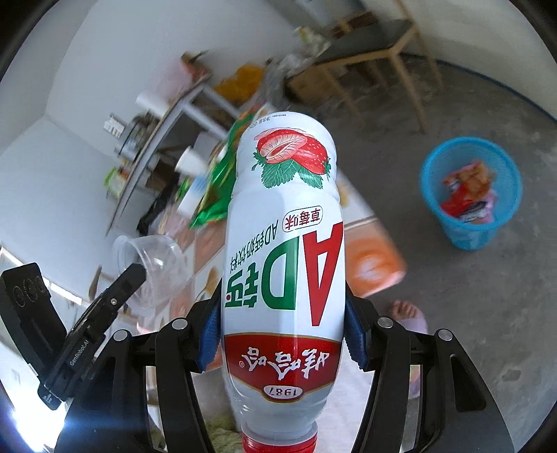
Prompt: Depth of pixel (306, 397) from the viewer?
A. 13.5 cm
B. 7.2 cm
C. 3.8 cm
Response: B

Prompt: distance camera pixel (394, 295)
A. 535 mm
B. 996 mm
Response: A

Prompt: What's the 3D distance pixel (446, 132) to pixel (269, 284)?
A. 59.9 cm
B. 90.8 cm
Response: B

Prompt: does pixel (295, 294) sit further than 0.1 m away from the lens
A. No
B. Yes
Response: A

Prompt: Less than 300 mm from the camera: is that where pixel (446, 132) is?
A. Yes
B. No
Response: B

